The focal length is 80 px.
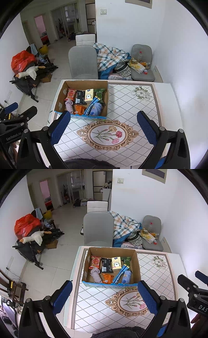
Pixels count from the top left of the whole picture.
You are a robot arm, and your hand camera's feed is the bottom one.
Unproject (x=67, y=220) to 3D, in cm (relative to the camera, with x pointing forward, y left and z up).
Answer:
(225.4, 124.0, 122.6)

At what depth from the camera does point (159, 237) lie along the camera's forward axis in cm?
118.1

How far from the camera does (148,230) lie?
3.794 ft

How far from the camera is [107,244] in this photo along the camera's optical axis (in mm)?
1062

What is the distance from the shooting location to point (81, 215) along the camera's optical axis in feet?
7.937

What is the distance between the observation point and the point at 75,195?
9.754 feet

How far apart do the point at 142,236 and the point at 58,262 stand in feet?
5.194

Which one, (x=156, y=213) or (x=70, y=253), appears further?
(x=70, y=253)

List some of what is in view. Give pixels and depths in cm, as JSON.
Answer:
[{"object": "yellow tissue pack", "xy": [116, 263], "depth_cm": 53.1}, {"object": "light blue soft pack", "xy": [126, 277], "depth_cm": 45.3}, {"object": "blue strip", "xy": [120, 273], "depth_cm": 48.8}, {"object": "black pack", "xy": [106, 265], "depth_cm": 55.3}, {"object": "rolled grey-pink cloth", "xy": [96, 275], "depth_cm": 48.1}, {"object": "red snack pack", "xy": [95, 262], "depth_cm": 55.3}]

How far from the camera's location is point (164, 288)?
462mm

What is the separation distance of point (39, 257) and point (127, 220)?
2.006 metres

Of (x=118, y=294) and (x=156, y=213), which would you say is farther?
(x=156, y=213)

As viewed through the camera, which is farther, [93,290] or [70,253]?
[70,253]

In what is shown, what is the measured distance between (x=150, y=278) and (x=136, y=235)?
80.6 cm

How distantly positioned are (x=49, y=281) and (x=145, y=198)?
2.085 m

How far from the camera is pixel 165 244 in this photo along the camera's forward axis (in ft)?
3.330

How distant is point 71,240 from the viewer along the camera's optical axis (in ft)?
5.585

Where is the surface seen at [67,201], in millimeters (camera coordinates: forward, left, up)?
(3476, 2187, 3271)
